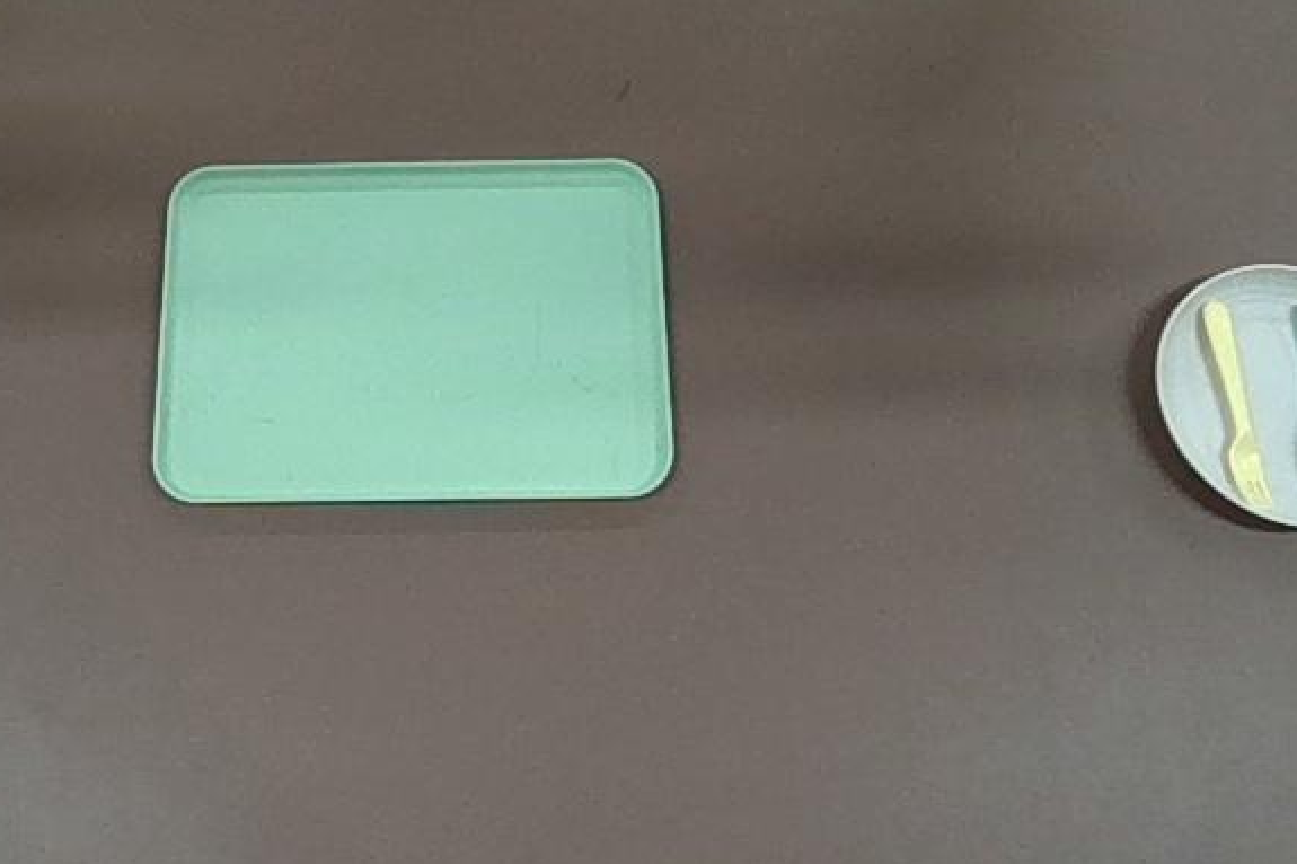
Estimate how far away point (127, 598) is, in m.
1.07
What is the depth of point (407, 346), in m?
1.13
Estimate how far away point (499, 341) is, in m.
1.13
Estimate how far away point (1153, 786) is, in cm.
100.9
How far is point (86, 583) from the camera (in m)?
1.07
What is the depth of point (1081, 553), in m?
1.07
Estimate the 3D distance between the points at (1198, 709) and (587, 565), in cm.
43.0
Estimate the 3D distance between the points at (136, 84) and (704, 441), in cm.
53.7
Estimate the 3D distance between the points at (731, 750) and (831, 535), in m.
0.17
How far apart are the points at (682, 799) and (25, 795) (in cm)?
45.0
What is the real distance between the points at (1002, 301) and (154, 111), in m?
0.68
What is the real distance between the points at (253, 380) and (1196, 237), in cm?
73.4
